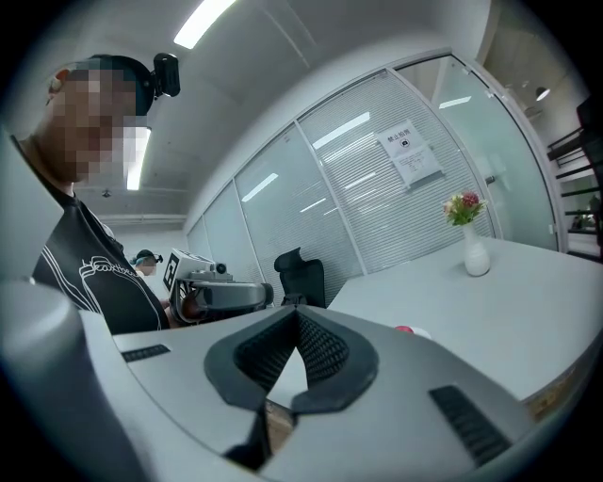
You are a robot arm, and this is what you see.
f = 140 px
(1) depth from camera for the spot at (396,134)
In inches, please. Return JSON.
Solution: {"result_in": 33.2}
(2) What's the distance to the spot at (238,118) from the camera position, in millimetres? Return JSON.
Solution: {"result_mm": 1719}
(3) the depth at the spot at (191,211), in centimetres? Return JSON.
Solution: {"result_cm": 262.0}
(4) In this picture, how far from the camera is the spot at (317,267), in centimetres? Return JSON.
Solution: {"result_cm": 113.5}
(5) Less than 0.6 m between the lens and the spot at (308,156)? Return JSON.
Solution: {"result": false}
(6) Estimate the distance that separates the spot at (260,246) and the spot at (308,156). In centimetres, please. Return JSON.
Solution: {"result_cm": 109.9}
